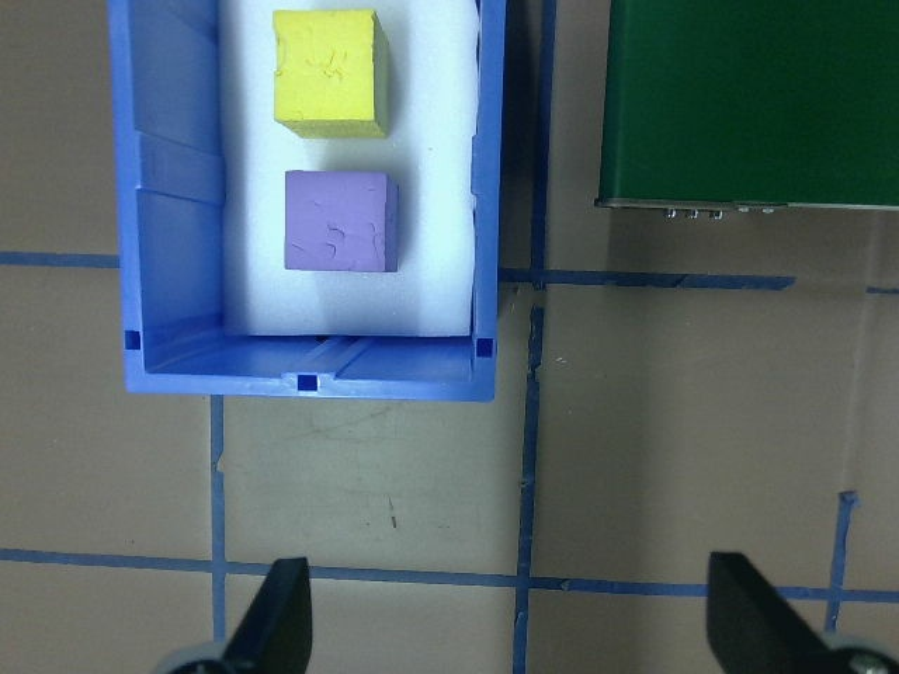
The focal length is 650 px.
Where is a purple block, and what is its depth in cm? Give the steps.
Pixel: (339, 219)
Edges: (340, 270), (342, 171)
Apparent span = sqrt((342 - 340)^2 + (270 - 171)^2) = 99 px
Real span ≈ 5.8 cm
Depth = focal length * real span / apparent span = 650 * 5.8 / 99 = 38.1 cm
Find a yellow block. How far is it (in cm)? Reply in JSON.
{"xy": [330, 72], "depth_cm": 37.4}
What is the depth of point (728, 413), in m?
0.484
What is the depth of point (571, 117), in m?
0.460
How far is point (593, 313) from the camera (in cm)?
47.8
